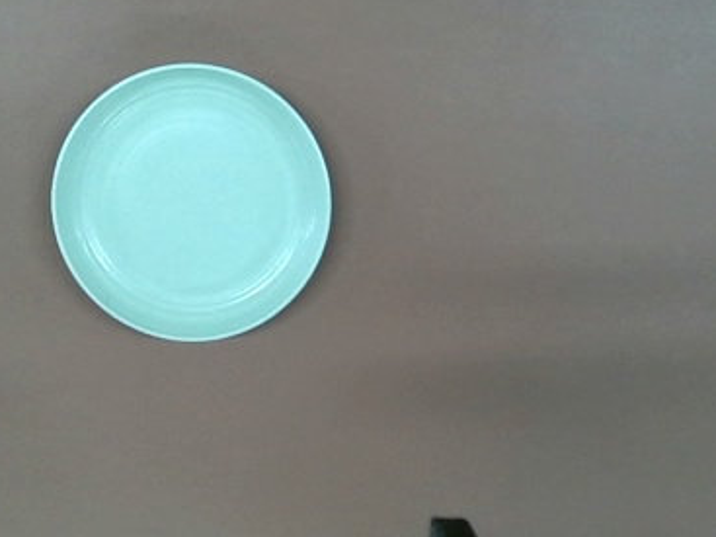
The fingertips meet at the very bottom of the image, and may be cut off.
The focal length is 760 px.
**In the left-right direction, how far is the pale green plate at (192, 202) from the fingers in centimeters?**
Looks like 3.9 cm to the left.

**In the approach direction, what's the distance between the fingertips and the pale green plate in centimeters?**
The pale green plate is 40.5 cm ahead.

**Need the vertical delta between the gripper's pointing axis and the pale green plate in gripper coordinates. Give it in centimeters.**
Just 5.5 cm up.

